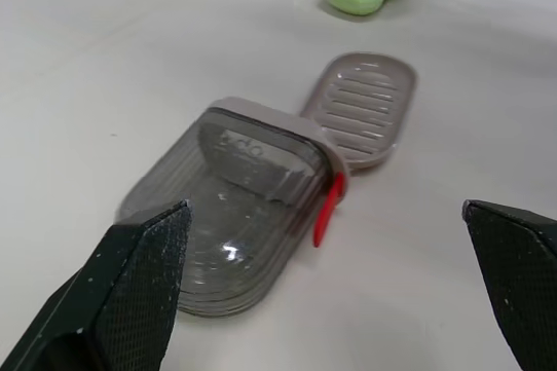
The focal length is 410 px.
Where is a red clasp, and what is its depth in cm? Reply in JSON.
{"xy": [326, 220], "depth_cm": 17.3}
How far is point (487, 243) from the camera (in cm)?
9.3
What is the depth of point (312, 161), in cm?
16.9
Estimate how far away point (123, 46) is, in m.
0.308
